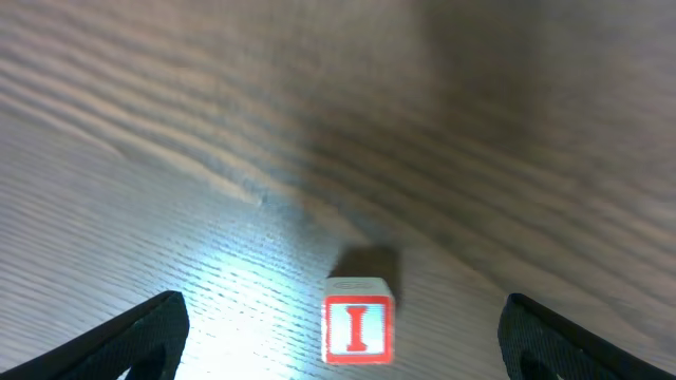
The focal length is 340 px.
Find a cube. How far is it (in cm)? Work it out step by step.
Location: (357, 307)
Opposite edges: (322, 320), (393, 320)
Span in the image = 393 - 322 = 71 px
Physical span ≈ 3.1 cm
Depth = focal length * physical span / span in the image = 340 * 3.1 / 71 = 14.8 cm
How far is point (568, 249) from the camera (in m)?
0.181
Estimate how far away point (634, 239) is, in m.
0.182
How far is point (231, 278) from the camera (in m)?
0.176
